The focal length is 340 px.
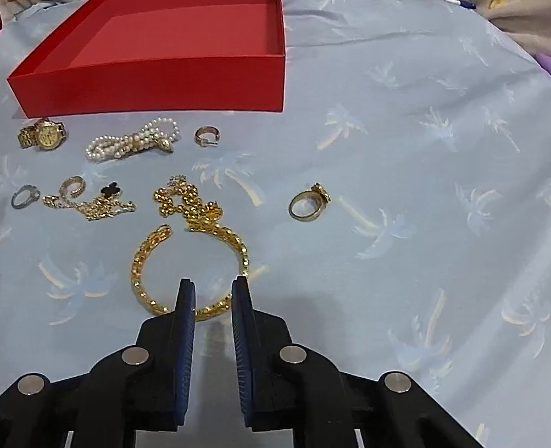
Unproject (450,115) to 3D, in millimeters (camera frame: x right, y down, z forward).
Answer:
(158, -91, 262)

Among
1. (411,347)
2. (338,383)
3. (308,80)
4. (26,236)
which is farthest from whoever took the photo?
(308,80)

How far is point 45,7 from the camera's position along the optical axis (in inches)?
17.35

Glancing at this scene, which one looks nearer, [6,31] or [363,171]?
[363,171]

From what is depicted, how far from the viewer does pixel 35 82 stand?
0.21 meters

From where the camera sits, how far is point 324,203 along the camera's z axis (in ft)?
0.65

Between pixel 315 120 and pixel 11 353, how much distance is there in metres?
0.25

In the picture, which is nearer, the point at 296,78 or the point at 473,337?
the point at 473,337

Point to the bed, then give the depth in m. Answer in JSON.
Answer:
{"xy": [433, 222], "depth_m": 0.197}

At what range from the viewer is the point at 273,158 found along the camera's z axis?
8.74 inches

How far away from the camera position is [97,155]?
0.680 ft

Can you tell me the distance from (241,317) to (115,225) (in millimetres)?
121

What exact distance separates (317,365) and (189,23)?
1.298 feet

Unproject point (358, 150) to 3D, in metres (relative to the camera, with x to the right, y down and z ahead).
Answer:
(0.059, -0.050, 0.230)

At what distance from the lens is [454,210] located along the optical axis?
0.20 metres

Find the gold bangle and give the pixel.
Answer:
(158,271)

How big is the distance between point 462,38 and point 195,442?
49.2 centimetres

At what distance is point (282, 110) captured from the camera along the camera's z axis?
250 mm

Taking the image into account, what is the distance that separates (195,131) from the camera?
0.23 metres
